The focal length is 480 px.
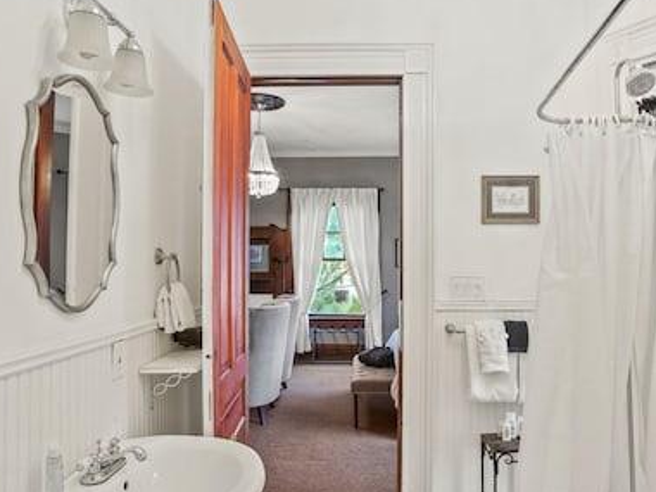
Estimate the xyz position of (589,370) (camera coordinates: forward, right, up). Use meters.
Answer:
(1.37, 0.80, -0.38)

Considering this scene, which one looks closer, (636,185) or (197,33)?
(636,185)

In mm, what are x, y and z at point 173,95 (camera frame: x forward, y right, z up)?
(2071, -623, 604)

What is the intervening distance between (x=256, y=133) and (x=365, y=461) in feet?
10.6

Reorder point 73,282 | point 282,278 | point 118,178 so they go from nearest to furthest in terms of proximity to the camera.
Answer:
point 73,282 < point 118,178 < point 282,278

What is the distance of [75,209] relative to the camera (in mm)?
1362

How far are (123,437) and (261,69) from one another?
1.72 metres

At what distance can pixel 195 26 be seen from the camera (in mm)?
2351

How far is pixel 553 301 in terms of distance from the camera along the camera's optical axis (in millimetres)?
1388

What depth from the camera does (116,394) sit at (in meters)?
1.53

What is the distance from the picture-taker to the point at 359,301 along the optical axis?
251 inches

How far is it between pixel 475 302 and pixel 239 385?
115 cm

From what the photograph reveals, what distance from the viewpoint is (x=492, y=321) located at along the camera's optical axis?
213cm

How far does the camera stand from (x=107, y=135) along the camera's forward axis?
153 centimetres

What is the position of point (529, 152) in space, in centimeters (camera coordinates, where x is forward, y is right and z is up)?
(225, 96, 43)

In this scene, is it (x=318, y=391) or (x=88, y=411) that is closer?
(x=88, y=411)

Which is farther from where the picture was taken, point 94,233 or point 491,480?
point 491,480

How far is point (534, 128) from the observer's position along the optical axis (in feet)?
7.38

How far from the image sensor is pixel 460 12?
2330 mm

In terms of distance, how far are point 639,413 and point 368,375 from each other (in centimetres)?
272

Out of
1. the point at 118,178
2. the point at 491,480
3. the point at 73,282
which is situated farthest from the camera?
the point at 491,480

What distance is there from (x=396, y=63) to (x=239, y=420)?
1.79 metres

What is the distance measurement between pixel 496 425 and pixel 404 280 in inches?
32.3
